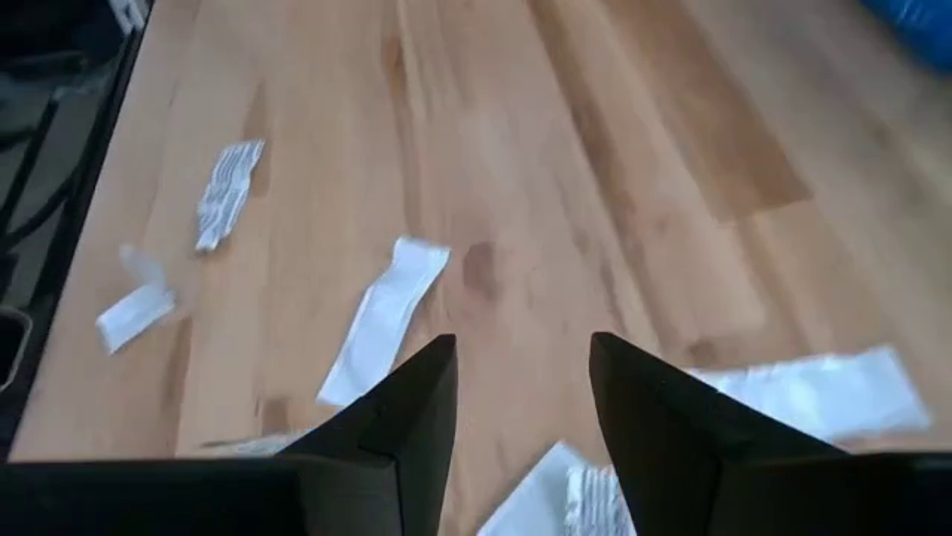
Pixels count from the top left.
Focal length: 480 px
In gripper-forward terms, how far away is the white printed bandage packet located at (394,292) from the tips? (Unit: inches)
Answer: about 4.7 in
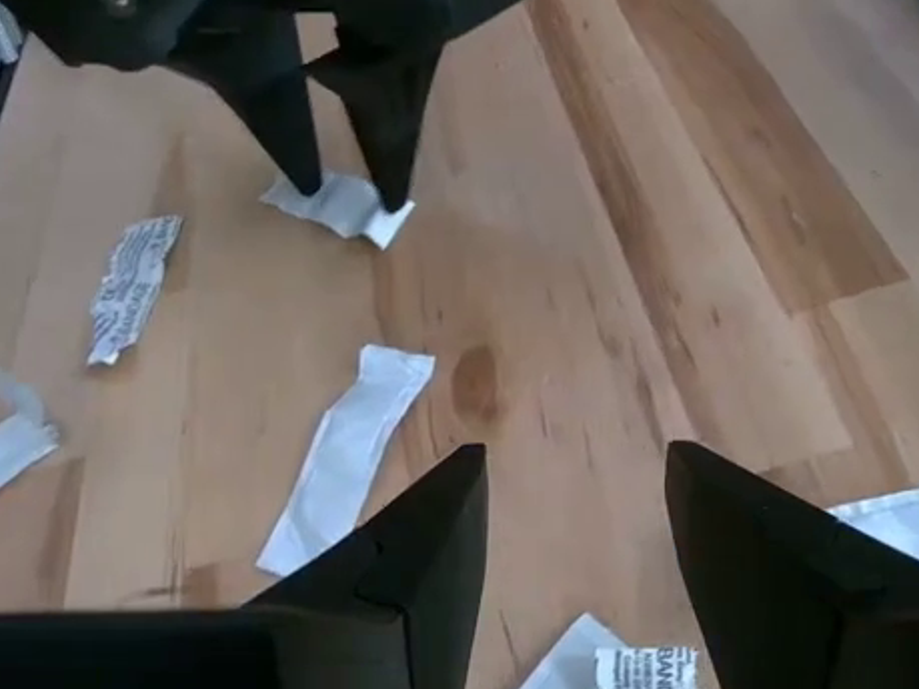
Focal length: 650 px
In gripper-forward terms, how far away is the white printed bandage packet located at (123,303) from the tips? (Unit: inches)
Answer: about 7.0 in
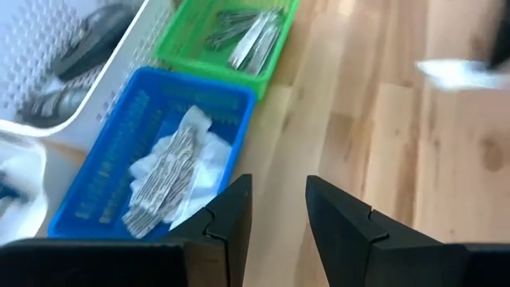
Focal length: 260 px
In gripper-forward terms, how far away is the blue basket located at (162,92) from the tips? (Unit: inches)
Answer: about 5.9 in
